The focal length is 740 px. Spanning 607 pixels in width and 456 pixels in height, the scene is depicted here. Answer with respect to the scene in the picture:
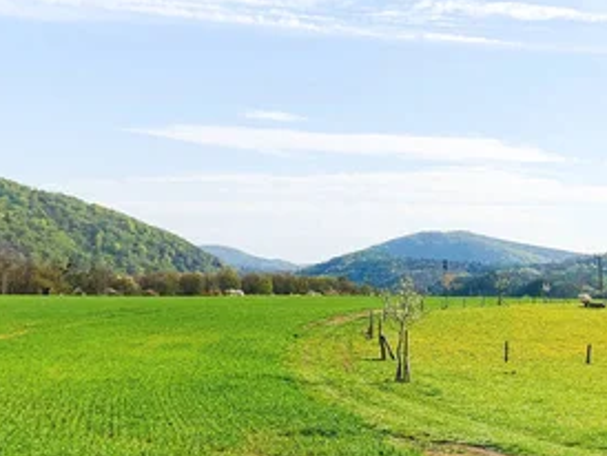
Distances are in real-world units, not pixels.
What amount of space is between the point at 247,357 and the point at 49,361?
12254mm

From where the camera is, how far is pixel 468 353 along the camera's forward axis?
2407 inches

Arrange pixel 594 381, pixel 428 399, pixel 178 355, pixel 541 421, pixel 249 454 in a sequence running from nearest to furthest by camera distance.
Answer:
pixel 249 454, pixel 541 421, pixel 428 399, pixel 594 381, pixel 178 355

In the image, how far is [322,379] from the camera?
4452 cm

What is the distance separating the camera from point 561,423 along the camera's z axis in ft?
99.1

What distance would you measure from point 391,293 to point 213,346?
569 inches

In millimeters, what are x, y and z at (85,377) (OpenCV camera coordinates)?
(-11541, 8173, 44185)

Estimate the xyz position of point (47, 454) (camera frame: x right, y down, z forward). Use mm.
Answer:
(-7700, 7054, 25459)

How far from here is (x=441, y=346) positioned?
6557cm

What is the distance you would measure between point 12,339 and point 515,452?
50.4 metres

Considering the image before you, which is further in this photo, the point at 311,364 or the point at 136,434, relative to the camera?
the point at 311,364

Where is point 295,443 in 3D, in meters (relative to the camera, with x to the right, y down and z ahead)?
(-0.11, 7.60, 27.04)

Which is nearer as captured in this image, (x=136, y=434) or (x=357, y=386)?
(x=136, y=434)

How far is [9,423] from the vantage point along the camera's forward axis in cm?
3118

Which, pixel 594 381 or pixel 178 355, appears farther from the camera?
pixel 178 355

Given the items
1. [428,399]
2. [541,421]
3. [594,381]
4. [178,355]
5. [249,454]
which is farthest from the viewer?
[178,355]

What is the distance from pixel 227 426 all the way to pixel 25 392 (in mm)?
13306

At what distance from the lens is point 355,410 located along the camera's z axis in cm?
3375

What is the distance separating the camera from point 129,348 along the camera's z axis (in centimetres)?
5995

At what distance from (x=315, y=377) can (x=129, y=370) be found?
35.8ft

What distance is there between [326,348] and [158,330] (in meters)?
18.9

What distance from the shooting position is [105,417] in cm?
3218

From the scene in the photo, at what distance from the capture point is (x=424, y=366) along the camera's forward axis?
52.1 meters
